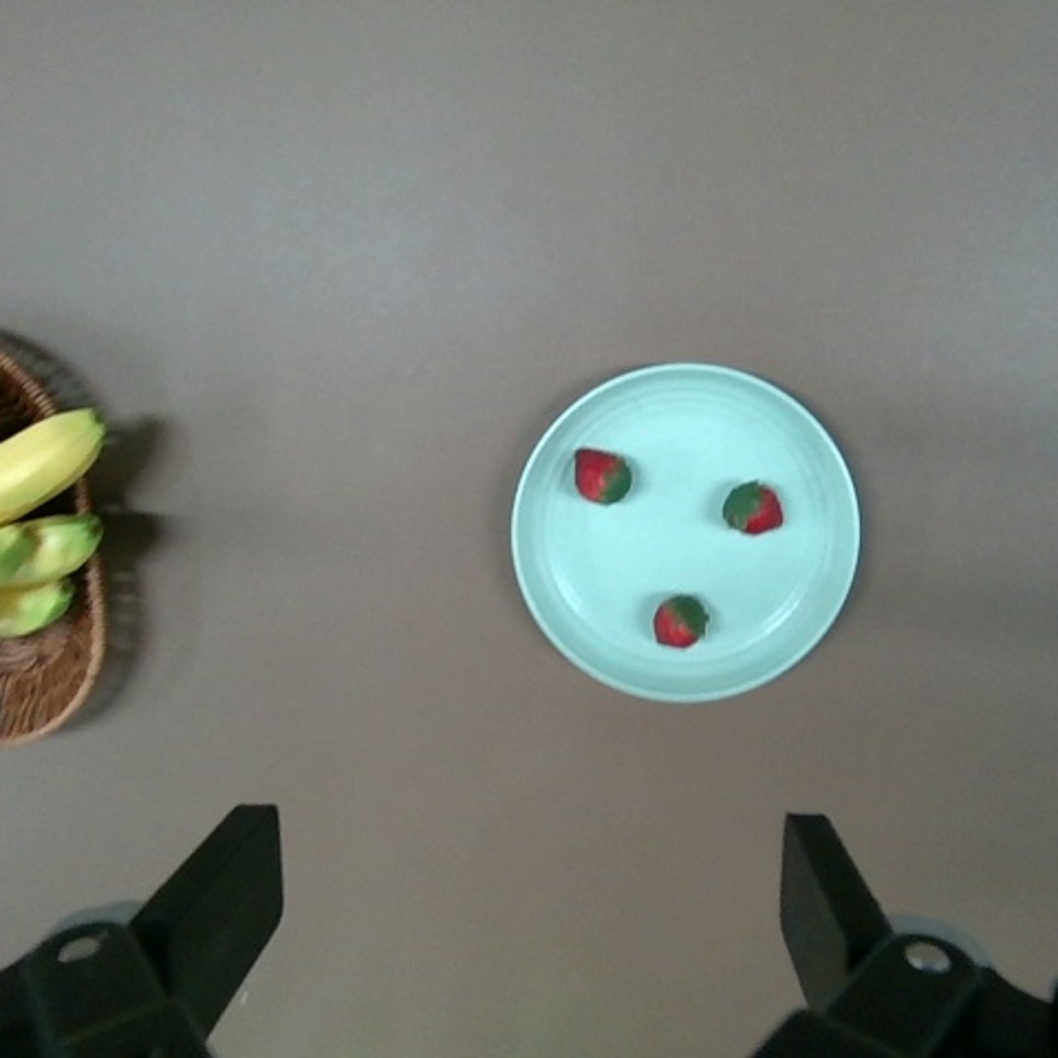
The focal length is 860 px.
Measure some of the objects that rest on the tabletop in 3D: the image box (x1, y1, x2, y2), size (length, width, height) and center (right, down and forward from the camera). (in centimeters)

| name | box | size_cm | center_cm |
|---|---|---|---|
| turquoise plate | [511, 364, 860, 703] | [19.6, 19.5, 1.9] | [9.1, 0.4, 50.4] |

